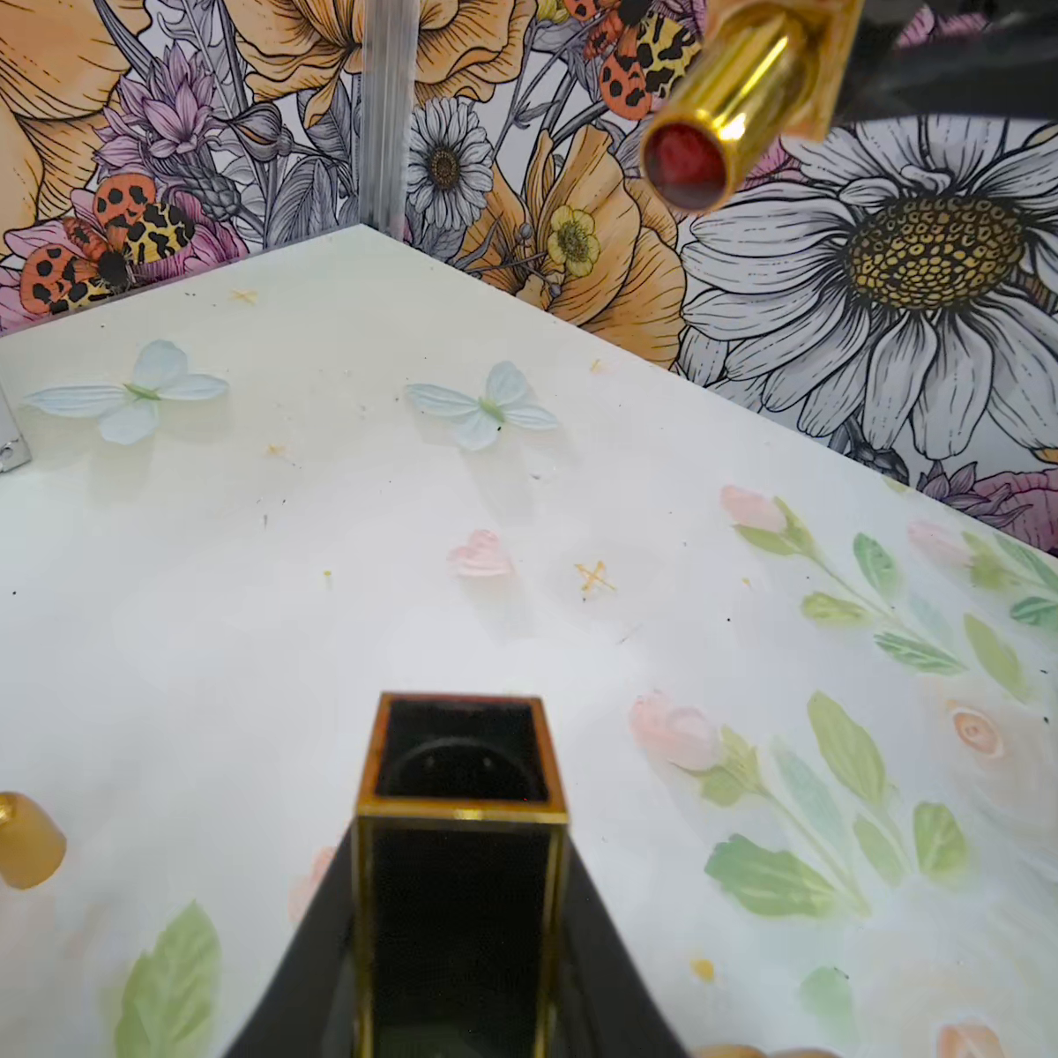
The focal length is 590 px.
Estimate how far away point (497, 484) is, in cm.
39.2
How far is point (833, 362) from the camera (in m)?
0.513
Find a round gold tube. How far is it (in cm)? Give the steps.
Location: (727, 112)
Edge pixels: (686, 78), (775, 139)
Size in the image = sqrt((775 - 686)^2 + (139 - 78)^2) = 108 px
Physical size: about 1.5 cm
Distance = focal length * physical size / size in the image = 590 * 1.5 / 108 = 8.2 cm
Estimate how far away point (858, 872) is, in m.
0.251
